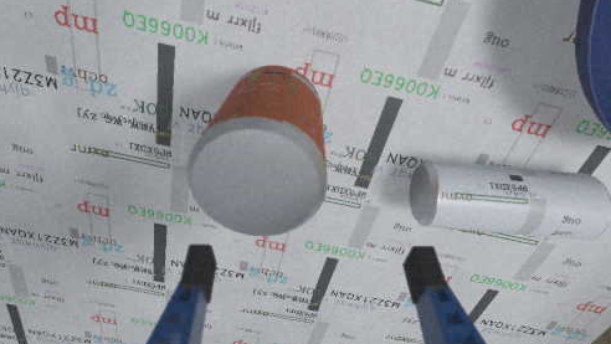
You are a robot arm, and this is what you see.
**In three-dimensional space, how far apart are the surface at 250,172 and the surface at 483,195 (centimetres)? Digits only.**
17.8

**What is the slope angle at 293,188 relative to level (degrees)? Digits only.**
0

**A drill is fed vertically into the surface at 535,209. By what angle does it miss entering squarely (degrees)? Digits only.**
23

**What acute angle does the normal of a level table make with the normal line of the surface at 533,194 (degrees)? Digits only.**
46

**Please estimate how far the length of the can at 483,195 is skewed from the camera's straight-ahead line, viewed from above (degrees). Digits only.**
86

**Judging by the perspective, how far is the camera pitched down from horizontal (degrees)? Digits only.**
58

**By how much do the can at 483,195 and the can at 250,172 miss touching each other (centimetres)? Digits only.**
8.7

